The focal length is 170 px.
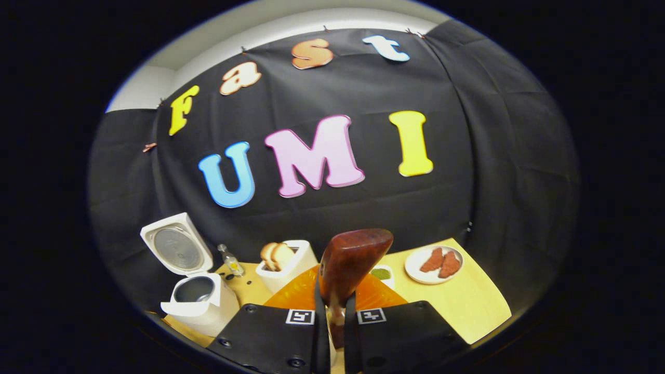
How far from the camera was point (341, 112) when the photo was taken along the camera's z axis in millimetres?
616

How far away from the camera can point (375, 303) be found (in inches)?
2.94

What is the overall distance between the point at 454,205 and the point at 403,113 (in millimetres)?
566

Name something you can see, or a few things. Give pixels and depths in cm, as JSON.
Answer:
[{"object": "wooden spoon", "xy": [350, 262], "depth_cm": 6.8}]

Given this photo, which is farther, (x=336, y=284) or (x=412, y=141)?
(x=412, y=141)

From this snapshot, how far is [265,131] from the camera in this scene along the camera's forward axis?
0.632 metres

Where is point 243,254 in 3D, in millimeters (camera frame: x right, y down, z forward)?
(-488, 392, 749)

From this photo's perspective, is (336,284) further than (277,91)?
No

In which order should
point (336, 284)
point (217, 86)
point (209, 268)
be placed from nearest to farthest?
point (336, 284), point (209, 268), point (217, 86)

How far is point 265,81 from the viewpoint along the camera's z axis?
0.577 meters

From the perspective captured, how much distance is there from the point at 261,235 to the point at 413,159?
2.628 feet

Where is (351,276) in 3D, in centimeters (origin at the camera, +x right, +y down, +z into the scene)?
(0.9, 4.8, 7.2)

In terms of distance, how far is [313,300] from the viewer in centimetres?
7.9

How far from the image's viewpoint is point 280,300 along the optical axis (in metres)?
0.075

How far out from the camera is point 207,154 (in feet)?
2.064

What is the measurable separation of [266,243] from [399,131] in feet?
2.770

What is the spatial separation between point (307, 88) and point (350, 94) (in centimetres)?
19.0

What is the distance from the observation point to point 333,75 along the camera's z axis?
1.915ft
